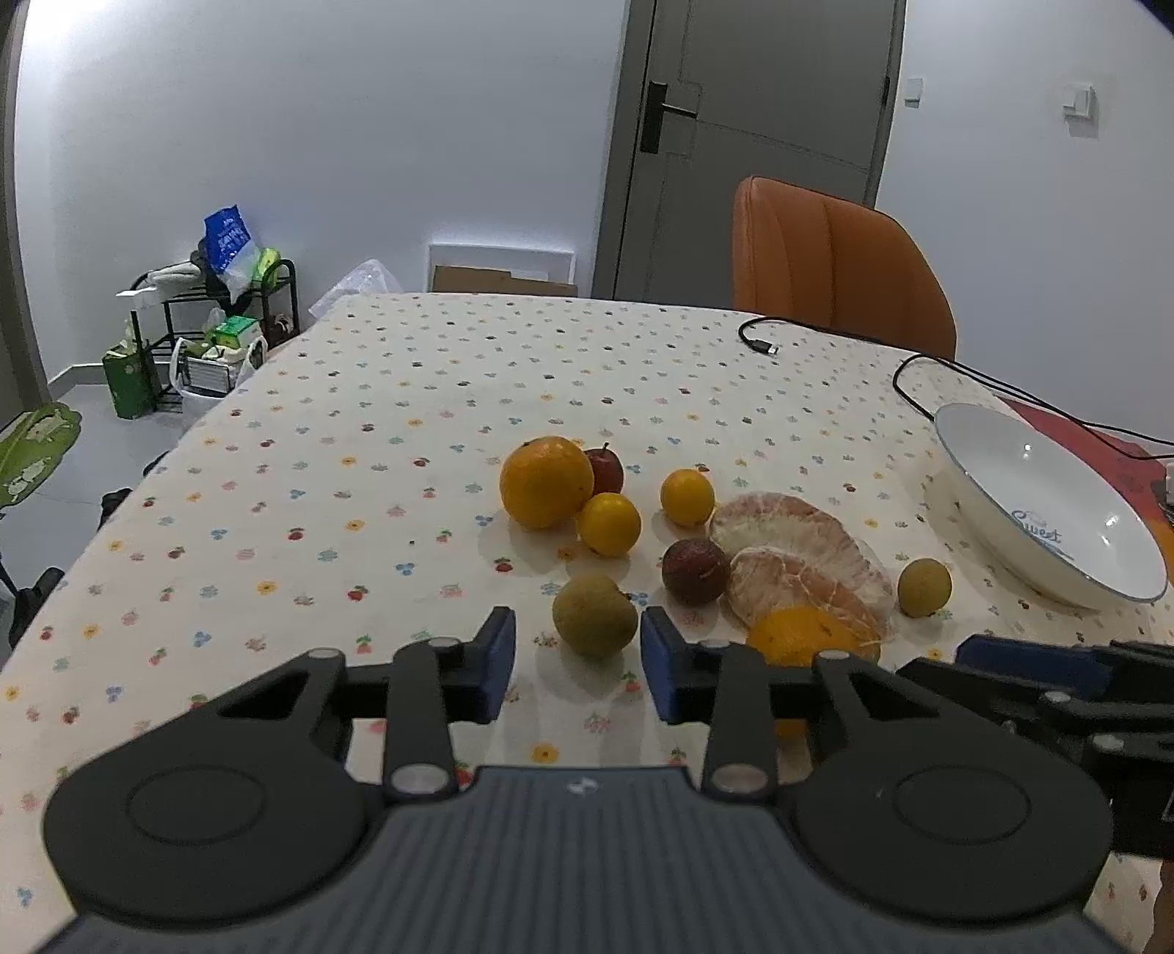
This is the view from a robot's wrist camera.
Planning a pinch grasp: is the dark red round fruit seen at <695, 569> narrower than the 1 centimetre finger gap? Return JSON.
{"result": false}

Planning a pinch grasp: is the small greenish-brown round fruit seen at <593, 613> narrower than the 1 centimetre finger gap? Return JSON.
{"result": false}

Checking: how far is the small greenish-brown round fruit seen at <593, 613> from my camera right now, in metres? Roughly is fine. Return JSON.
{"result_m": 0.17}

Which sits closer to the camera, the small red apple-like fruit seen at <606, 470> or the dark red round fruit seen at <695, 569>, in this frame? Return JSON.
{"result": "dark red round fruit"}

